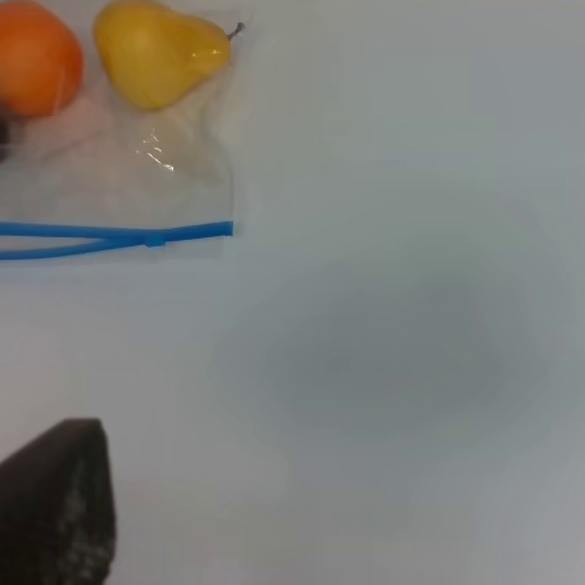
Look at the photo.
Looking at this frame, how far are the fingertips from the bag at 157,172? 17.6 inches.
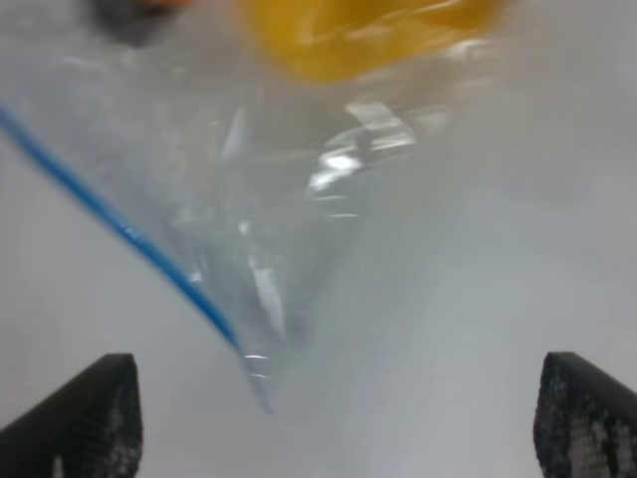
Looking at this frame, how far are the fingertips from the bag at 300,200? 7.3 inches.
